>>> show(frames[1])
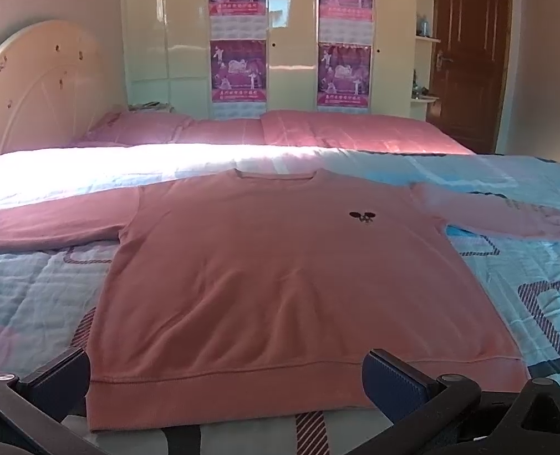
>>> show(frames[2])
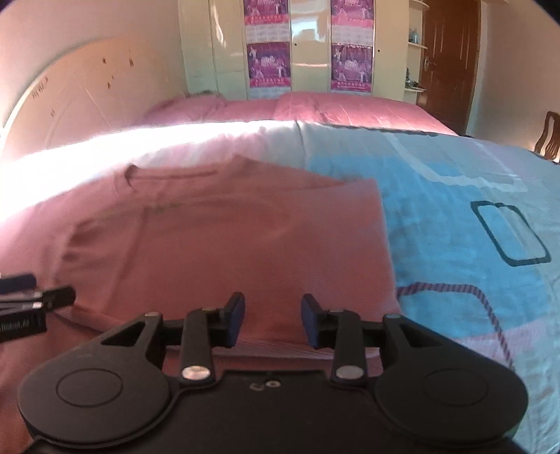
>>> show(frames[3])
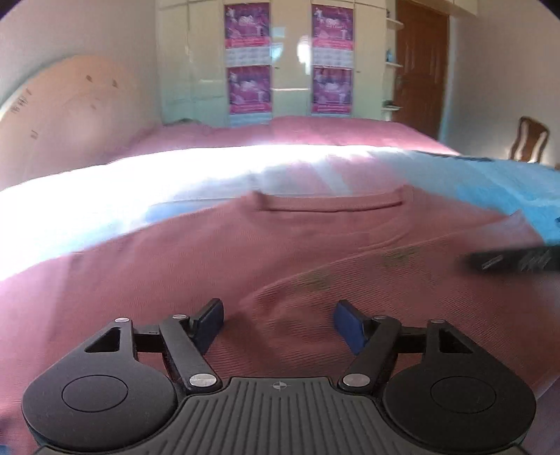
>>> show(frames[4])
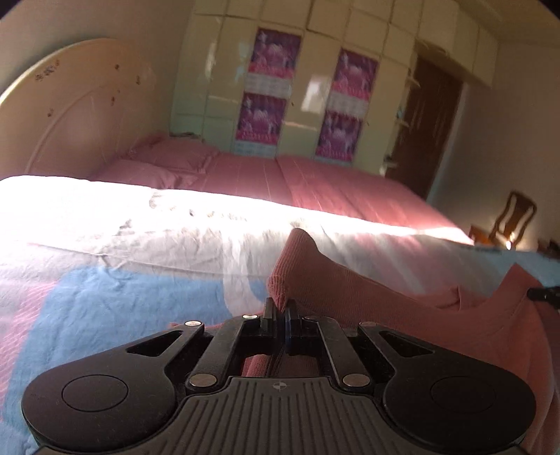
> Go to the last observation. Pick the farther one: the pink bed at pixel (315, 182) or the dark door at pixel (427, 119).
When the pink bed at pixel (315, 182) and the dark door at pixel (427, 119) are compared by camera distance, the farther is the dark door.
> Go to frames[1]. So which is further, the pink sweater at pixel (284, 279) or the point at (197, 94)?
Depth comparison of the pink sweater at pixel (284, 279) and the point at (197, 94): the farther is the point at (197, 94).
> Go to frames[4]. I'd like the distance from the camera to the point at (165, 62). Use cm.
The point at (165, 62) lies at roughly 137 cm from the camera.
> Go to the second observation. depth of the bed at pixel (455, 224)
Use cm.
Along the camera's viewing axis, the bed at pixel (455, 224) is 24 cm out.
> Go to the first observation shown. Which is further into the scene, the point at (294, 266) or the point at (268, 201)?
Of the pair the point at (294, 266) and the point at (268, 201), the one farther out is the point at (268, 201).
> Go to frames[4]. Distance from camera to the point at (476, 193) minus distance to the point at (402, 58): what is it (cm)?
The depth of the point at (476, 193) exceeds that of the point at (402, 58) by 67 cm.
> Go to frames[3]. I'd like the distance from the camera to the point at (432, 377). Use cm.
From the lens, the point at (432, 377) is about 6 cm away.
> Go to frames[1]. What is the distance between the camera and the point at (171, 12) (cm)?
Relative to the camera, the point at (171, 12) sits at a depth of 251 cm.
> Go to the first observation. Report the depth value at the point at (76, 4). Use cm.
Along the camera's viewing axis, the point at (76, 4) is 175 cm out.
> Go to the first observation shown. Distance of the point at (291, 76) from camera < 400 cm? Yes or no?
yes
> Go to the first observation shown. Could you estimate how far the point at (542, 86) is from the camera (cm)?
The depth of the point at (542, 86) is 304 cm.
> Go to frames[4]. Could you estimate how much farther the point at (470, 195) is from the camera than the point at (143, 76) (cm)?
Along the optical axis, the point at (470, 195) is offset behind the point at (143, 76) by 159 cm.
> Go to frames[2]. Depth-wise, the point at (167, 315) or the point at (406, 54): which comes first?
Looking at the point at (167, 315) and the point at (406, 54), the camera sits closer to the point at (167, 315).
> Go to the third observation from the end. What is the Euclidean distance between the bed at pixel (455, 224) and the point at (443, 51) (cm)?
Measured in 3D, the distance from the bed at pixel (455, 224) to the point at (443, 51) is 333 cm.
